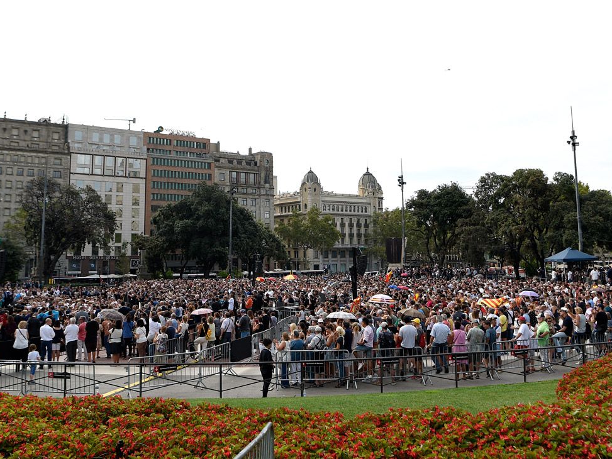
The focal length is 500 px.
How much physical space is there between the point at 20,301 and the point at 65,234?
112 ft

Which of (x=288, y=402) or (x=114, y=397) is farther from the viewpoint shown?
(x=288, y=402)

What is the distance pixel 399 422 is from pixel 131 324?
41.0 ft

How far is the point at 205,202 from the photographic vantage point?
65.9 meters

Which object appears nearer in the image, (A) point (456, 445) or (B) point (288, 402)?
(A) point (456, 445)

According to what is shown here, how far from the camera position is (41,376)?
1244 centimetres

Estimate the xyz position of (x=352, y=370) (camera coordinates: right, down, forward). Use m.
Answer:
(1.10, 3.34, 12.01)

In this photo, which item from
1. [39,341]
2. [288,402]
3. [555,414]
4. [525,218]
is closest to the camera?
[555,414]

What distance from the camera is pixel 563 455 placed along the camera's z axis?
4992mm

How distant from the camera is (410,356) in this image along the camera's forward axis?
10.9 m

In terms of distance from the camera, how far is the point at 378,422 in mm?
6190

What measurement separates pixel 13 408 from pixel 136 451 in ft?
8.54

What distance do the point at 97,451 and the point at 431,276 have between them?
4506cm

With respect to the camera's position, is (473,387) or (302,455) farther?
(473,387)

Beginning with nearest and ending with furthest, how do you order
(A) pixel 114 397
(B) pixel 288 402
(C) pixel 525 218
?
(A) pixel 114 397, (B) pixel 288 402, (C) pixel 525 218

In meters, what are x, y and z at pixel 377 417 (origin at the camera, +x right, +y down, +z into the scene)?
(0.88, 2.34, 6.29)

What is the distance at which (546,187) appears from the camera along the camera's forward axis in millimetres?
46012

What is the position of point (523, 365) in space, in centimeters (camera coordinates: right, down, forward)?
(509, 319, 1197)

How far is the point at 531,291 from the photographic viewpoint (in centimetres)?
2411

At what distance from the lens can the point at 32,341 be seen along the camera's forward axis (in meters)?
16.0

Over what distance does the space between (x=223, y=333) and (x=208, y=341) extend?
60cm

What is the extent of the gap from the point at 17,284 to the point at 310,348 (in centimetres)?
4083

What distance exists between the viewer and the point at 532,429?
5573 mm
